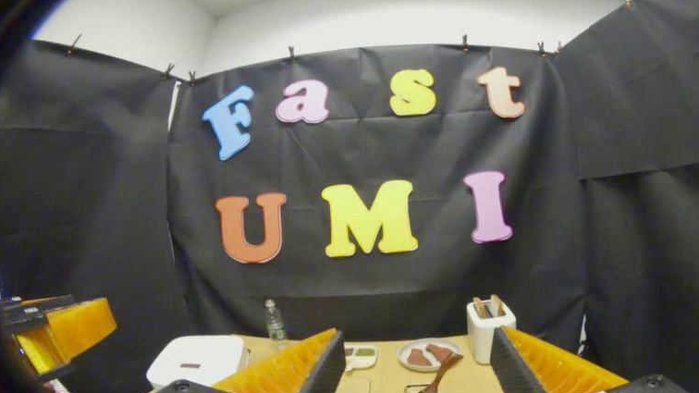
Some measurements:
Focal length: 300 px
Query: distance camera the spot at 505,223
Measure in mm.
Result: 1072 millimeters.
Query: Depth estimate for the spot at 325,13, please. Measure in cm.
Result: 141.7 centimeters.
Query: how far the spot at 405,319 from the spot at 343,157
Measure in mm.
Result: 775 millimeters.
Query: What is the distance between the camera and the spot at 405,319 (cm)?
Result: 105.2 centimeters.
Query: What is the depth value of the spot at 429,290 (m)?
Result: 1.059 meters.
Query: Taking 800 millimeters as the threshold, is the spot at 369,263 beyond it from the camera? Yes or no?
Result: Yes.
